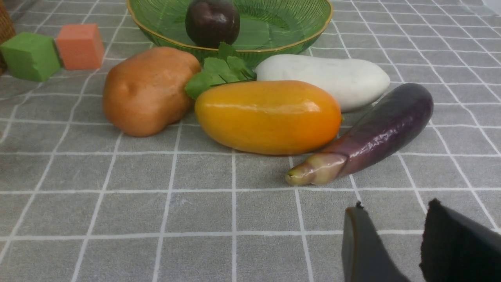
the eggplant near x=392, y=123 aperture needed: 3.4 cm
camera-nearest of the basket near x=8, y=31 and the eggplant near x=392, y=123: the eggplant
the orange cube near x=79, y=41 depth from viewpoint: 36.3 cm
